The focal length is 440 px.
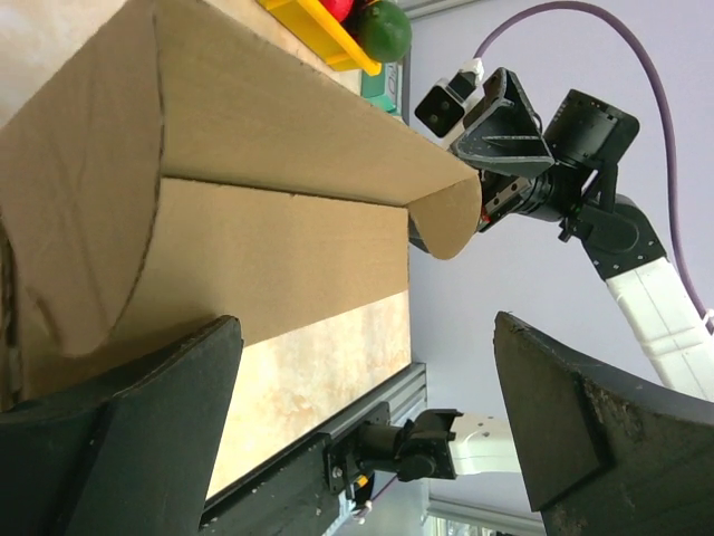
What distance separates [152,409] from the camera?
0.088 meters

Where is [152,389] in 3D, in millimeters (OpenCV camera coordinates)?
(-43, 25, 89)

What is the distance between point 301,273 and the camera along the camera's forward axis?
7.64 inches

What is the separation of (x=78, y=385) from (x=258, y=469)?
0.408 m

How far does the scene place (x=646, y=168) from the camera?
731 millimetres

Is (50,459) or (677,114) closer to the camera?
(50,459)

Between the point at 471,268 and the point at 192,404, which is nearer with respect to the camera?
the point at 192,404

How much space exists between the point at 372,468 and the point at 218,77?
0.600 metres

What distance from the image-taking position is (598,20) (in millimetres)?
753

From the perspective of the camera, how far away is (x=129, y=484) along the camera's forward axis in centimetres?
8.1

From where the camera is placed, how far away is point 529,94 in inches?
31.85

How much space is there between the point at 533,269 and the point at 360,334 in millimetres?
371

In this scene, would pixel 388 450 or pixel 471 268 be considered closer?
pixel 388 450

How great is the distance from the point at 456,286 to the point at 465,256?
0.208 ft

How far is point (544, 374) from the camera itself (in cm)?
10.5

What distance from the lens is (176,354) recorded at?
0.343ft

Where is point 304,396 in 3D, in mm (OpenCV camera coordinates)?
(-71, 154, 524)

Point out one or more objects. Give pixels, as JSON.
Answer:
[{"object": "box", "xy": [223, 223]}]
